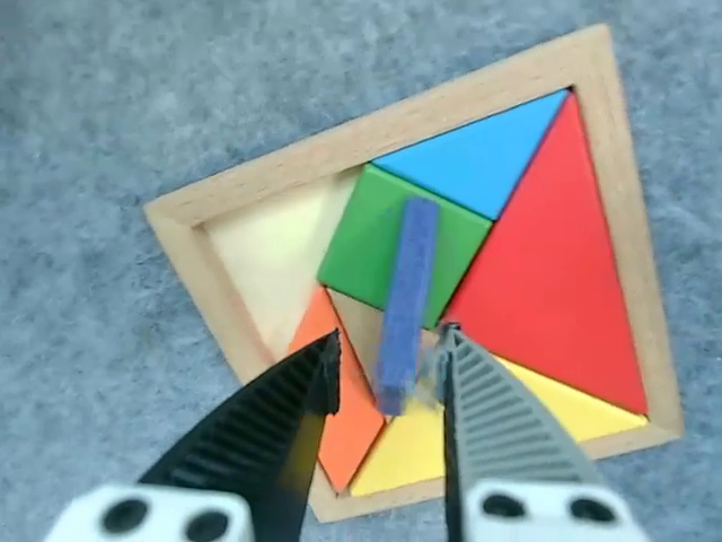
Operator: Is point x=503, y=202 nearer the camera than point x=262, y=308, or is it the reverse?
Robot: point x=503, y=202
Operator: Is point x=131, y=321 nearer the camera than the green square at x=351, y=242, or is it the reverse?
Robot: green square at x=351, y=242
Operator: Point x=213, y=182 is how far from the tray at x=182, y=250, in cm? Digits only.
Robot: 2.2
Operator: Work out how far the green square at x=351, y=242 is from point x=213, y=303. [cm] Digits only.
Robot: 4.5
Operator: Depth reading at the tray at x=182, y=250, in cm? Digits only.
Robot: 14.0
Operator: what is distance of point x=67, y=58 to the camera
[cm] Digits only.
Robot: 13.0
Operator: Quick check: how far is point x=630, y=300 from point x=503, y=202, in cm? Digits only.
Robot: 4.6
